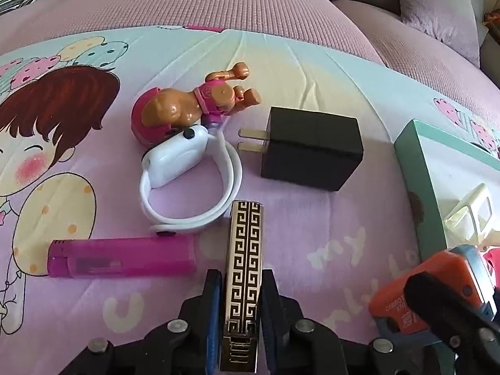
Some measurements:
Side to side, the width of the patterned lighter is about 0.6 inches.
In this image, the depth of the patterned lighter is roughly 4.4 inches.
